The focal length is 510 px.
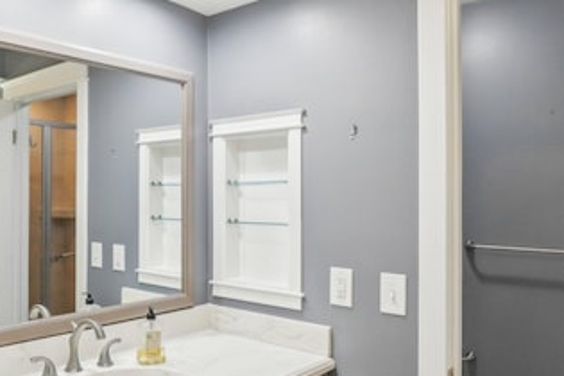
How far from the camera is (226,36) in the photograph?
7.11 feet

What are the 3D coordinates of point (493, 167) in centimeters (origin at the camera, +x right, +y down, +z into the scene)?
(102, -10, 283)

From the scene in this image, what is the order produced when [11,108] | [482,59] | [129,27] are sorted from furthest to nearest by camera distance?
[482,59] → [129,27] → [11,108]

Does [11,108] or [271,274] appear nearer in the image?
[11,108]

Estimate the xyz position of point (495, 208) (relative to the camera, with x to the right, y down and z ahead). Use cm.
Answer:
(102, 11, 282)

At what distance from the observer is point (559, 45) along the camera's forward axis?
269 cm

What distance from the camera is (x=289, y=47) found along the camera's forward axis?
2.01 m

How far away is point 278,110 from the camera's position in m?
2.02

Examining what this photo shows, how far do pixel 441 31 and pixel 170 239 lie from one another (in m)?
1.21

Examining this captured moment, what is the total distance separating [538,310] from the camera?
2.71 m

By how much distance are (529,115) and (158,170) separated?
1.83 meters

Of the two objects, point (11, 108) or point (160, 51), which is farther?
point (160, 51)

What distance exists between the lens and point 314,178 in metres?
1.95

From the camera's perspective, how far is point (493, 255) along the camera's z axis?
2836mm

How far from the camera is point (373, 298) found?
1.81m

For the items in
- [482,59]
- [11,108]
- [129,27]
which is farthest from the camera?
[482,59]

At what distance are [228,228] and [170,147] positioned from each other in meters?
0.42

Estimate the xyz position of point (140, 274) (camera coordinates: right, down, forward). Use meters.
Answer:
(-0.56, 0.34, 1.92)

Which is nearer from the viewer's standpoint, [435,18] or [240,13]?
[435,18]

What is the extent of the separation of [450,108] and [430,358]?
30.5 inches

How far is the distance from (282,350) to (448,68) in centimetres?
112

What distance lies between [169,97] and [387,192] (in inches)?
36.5

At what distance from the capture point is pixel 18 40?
144cm
